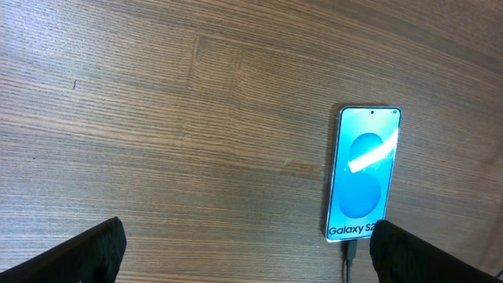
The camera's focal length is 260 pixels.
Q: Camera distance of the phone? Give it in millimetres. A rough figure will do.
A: 251
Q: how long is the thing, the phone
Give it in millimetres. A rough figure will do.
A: 145
